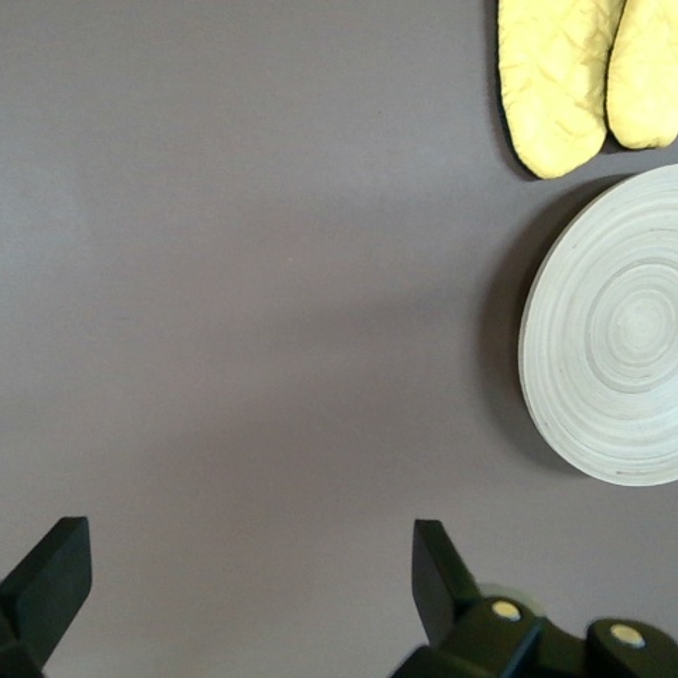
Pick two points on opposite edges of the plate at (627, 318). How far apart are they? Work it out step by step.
True size ≈ 28.5 cm
Edges: (625, 181), (625, 485)
Apparent size = 485 - 181 = 304 px
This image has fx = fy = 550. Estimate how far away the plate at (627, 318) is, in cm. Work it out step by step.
Distance from the camera = focal length × true size / apparent size = 550 × 28.5 / 304 = 51.6 cm
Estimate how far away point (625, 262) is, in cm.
50.3
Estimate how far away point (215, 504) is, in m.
0.496
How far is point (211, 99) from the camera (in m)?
0.421
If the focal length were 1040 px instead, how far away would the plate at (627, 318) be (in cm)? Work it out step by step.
Distance from the camera = focal length × true size / apparent size = 1040 × 28.5 / 304 = 97.5 cm
